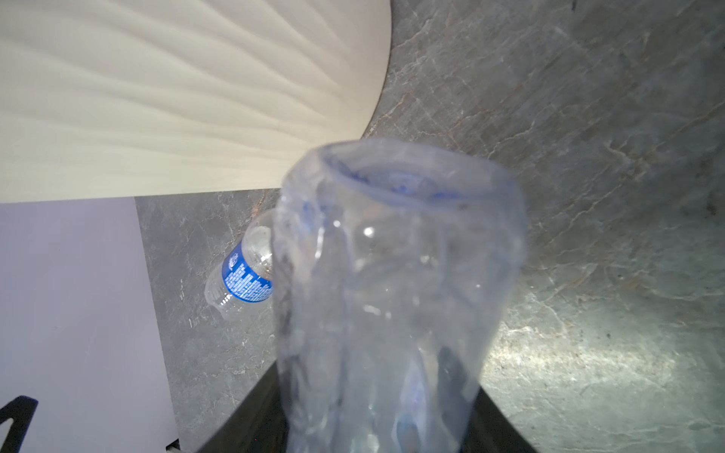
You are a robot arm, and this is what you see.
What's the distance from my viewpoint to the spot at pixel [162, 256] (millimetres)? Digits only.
486
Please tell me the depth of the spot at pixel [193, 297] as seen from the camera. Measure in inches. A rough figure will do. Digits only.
17
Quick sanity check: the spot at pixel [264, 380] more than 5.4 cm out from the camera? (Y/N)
Y.
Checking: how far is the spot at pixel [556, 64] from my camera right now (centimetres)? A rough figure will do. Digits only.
14
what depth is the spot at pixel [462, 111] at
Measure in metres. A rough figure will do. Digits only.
0.17
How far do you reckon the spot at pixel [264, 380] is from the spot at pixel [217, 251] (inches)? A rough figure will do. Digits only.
13
